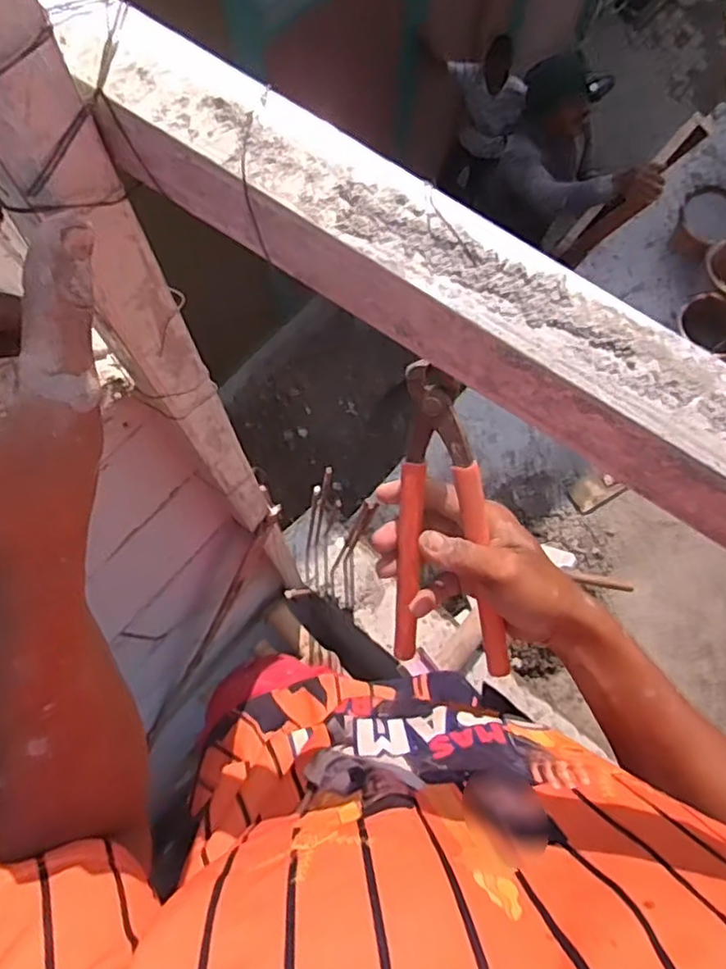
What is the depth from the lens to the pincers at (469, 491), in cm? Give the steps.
Opposite edges: (411, 364), (411, 658)
True span across the view ≈ 19.3 cm
Span in pixels = 658 − 364 = 294 px
Focal length ≈ 650 px
Depth = focal length × true span / span in pixels = 650 × 19.3 / 294 = 42.7 cm
